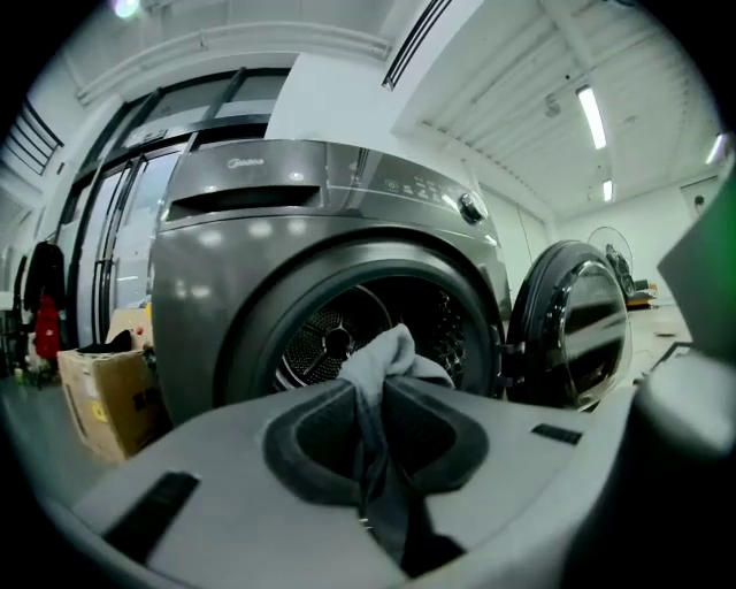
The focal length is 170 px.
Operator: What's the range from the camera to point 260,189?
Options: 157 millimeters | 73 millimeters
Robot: 157 millimeters
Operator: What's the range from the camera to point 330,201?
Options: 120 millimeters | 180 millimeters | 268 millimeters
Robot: 180 millimeters
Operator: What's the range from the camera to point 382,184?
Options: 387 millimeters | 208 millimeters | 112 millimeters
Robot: 208 millimeters
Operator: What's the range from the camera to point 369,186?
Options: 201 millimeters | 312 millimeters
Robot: 201 millimeters
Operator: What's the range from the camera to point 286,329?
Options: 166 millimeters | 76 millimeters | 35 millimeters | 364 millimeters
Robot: 166 millimeters
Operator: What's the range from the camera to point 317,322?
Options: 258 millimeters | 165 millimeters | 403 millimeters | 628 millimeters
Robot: 628 millimeters
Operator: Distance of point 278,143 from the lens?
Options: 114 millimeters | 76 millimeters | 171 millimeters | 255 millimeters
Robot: 171 millimeters
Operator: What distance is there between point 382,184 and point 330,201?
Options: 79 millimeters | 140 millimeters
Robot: 79 millimeters
